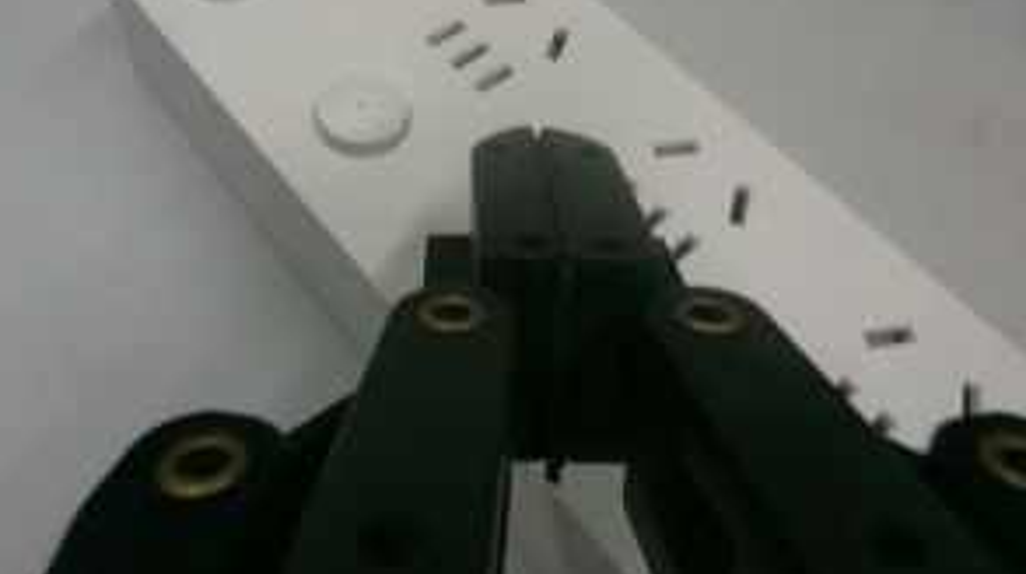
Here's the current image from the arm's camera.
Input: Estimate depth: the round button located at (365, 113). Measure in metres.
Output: 0.119 m
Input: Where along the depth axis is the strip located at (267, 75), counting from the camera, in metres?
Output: 0.124 m
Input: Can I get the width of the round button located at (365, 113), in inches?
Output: 0.6 in
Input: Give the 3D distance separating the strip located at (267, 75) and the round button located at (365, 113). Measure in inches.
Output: 0.7 in
